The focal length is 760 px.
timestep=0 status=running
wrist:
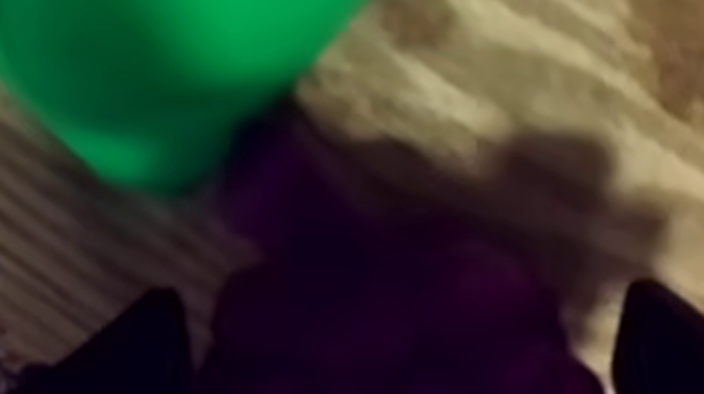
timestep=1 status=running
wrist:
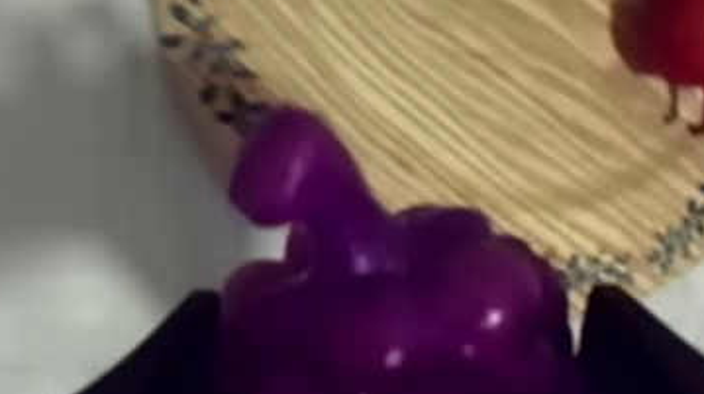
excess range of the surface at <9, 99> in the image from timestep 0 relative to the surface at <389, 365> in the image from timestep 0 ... 2.5 centimeters
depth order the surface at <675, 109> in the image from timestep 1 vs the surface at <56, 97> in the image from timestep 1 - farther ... The surface at <675, 109> in the image from timestep 1
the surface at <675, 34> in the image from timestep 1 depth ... 27.9 centimeters
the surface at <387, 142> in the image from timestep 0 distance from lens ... 14.3 centimeters
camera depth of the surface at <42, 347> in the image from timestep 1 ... 30.4 centimeters
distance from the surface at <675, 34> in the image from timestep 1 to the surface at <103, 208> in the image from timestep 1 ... 24.1 centimeters
